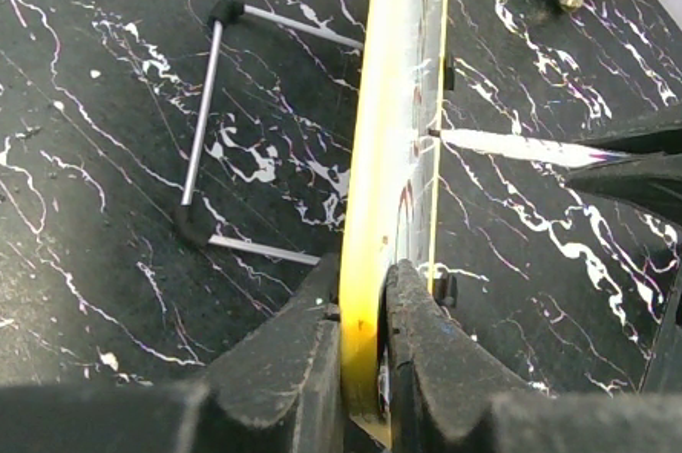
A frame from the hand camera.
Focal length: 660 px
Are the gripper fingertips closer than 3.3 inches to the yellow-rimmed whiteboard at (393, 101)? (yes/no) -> yes
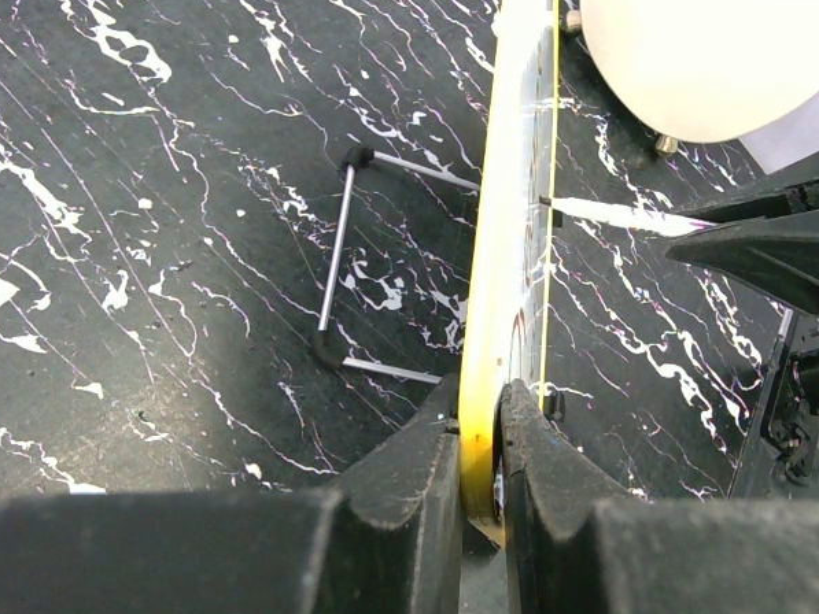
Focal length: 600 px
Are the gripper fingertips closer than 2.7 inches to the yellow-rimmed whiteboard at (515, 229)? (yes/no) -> yes
